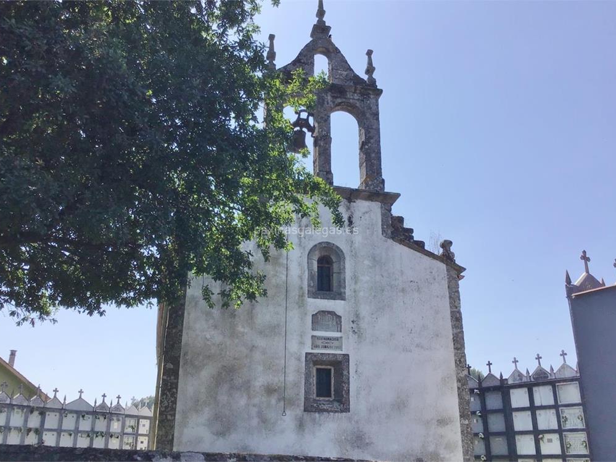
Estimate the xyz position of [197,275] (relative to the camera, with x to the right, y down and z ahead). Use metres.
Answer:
(-1.66, 0.66, 8.53)

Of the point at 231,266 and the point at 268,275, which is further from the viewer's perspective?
the point at 268,275

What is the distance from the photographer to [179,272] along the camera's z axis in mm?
8339

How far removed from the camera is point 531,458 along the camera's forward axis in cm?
1126

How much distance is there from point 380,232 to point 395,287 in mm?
1330

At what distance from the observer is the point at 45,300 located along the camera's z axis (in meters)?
9.18

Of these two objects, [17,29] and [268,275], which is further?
[268,275]

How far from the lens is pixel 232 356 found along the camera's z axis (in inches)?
444

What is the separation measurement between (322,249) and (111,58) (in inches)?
272

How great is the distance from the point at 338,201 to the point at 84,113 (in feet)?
16.0

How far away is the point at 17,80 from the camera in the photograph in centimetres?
657

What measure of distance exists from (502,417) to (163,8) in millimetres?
10158

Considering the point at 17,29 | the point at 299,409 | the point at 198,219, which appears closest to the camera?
the point at 17,29

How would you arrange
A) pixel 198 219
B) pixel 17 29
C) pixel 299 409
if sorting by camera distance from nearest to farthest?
1. pixel 17 29
2. pixel 198 219
3. pixel 299 409

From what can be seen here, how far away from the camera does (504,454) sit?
11.7 metres

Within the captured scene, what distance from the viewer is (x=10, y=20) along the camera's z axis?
684 centimetres

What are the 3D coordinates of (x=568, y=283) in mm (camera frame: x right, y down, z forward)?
(4246, 855, 9316)

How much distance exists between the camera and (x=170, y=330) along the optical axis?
36.9 ft

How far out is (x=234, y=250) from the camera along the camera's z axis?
9.00 m

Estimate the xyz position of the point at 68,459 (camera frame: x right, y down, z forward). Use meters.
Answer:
(-2.35, 2.24, 5.59)

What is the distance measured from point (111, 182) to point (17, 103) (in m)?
1.45

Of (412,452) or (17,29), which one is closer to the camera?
(17,29)

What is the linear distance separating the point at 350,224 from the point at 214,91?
563 cm
